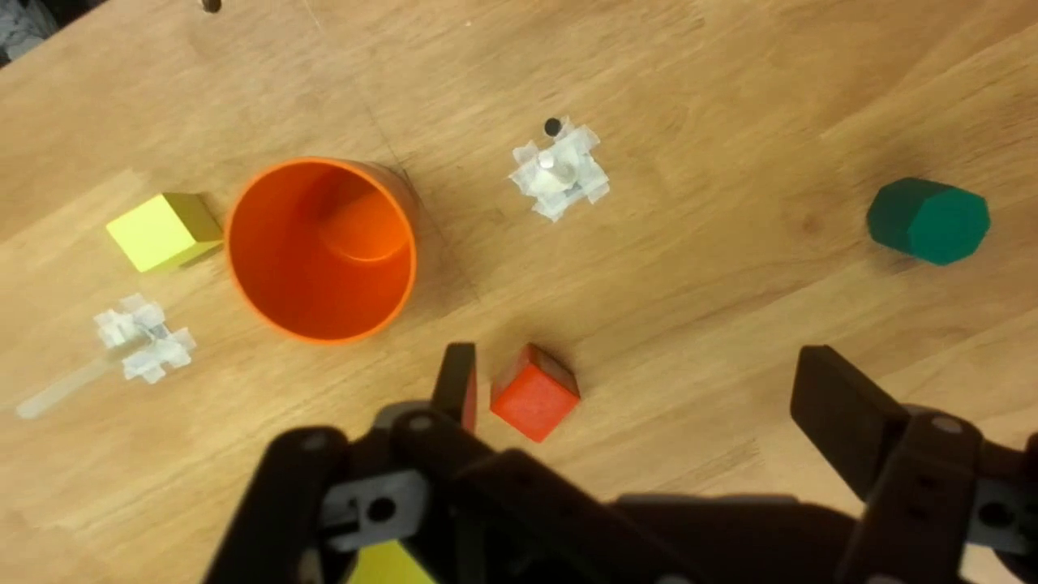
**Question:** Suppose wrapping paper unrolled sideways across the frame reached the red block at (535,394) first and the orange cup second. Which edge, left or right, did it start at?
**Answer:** Right

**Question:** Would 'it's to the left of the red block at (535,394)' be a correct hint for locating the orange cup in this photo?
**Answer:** Yes

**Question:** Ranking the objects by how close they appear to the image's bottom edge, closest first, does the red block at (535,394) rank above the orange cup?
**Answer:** Yes

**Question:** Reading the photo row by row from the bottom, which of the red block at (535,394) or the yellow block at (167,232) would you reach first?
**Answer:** The red block

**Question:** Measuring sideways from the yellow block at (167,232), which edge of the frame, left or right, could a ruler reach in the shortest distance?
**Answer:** Left

